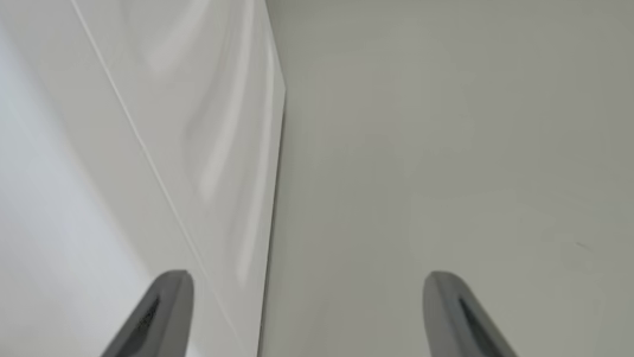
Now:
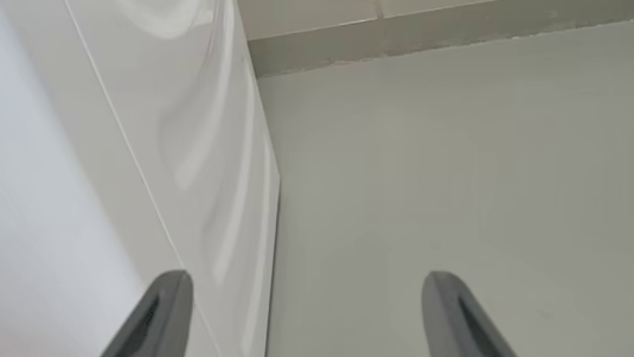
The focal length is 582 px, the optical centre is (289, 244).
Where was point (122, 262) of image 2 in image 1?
[67, 155]
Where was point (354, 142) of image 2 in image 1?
[369, 51]
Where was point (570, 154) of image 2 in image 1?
[616, 63]
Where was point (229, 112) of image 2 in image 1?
out of view
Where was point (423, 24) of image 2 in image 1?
out of view
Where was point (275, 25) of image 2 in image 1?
out of view
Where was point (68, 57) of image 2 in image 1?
out of view
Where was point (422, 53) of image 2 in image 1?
out of view
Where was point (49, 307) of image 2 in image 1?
out of view
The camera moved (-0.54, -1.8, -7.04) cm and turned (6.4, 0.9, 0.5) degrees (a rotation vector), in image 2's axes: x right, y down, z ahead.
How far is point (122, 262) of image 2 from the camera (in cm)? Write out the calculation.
In image 1: (67, 155)
Lens distortion: small
Corrected for the turn = (67, 155) rotated by (-6.4, -0.9, -0.5) degrees = (58, 222)
Parallax in x = 58 - 122 = -64 px
Pixels from centre = 58 - 289 = -231 px
Depth = (focal length · move right - pixels from centre · move ahead) / parallax = (582 · (-0.54) - (-231) · (-7.04)) / (-64) = (-314.28 - 1626.24) / (-64) = -1940.52 / (-64) = 30.3 cm
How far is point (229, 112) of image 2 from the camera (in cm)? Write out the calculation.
In image 1: out of view, so can't triangulate
Estimated depth ≈ 54.8 cm
